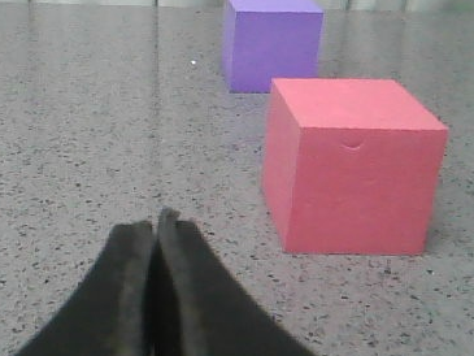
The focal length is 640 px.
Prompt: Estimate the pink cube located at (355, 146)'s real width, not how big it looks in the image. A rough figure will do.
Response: Approximately 8 cm.

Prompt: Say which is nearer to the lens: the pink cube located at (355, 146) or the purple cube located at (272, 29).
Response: The pink cube.

